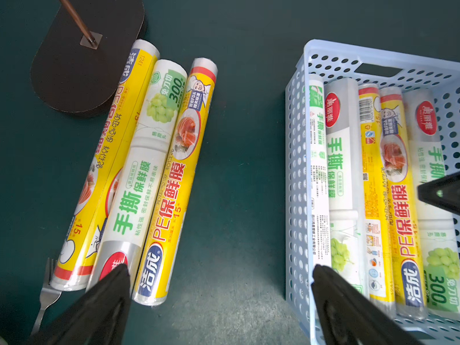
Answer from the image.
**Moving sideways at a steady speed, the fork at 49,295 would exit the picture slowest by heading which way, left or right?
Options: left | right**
right

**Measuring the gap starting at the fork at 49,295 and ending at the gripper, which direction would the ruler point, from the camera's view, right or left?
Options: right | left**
right

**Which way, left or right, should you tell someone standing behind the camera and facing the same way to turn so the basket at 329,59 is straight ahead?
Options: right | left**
right

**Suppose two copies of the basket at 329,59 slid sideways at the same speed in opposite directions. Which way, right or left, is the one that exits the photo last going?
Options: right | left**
left

